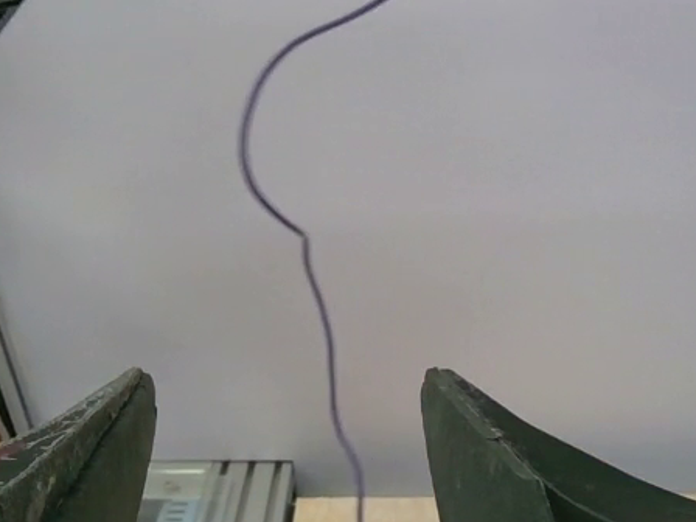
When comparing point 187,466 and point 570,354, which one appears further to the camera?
point 187,466

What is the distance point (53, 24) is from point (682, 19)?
0.496 m

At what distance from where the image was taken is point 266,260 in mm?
628

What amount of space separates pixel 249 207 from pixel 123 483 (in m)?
0.499

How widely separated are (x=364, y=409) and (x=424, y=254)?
184 millimetres

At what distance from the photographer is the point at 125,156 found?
0.589m

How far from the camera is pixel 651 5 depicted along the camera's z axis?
1.736 feet

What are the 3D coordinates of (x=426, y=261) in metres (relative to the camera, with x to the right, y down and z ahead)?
(0.071, 0.001, 0.622)

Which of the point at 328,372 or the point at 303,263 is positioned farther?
the point at 328,372

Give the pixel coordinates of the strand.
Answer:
(331, 368)

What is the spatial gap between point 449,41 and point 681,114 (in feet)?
0.649

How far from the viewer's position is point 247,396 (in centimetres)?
69.4

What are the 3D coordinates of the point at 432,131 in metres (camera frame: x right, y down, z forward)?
(0.070, -0.108, 0.573)

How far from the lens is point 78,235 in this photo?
62.3 cm

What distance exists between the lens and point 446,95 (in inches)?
22.05

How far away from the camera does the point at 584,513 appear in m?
0.071

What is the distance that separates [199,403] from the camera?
70.2 centimetres

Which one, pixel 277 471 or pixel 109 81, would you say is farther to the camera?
pixel 277 471
